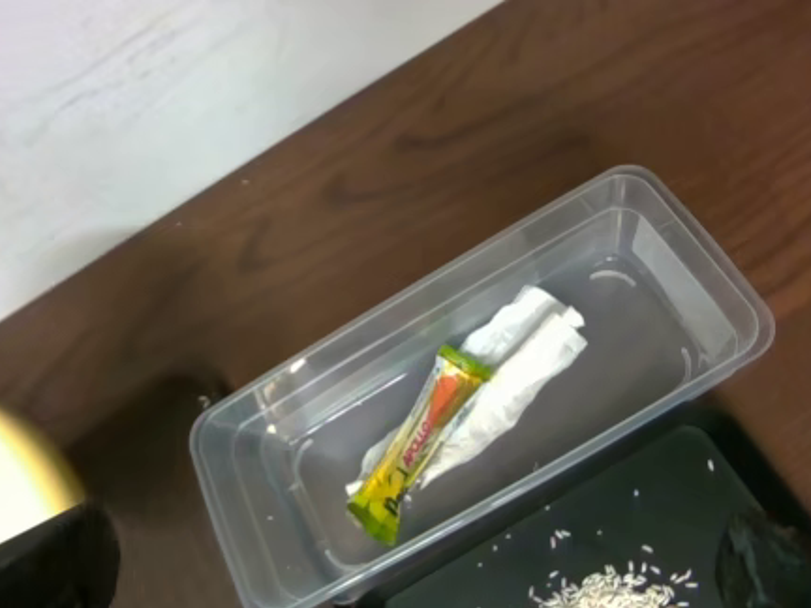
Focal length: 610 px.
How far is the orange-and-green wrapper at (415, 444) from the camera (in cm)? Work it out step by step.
True span ~ 13.6 cm
Edges: (367, 531), (466, 354)
Span in pixels = sqrt((466 - 367)**2 + (531 - 354)**2) = 203 px
Distance from the camera = focal length * true span / span in pixels = 610 * 13.6 / 203 = 40.9 cm
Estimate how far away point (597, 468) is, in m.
0.402
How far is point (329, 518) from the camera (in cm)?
43.7
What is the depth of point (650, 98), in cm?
47.4
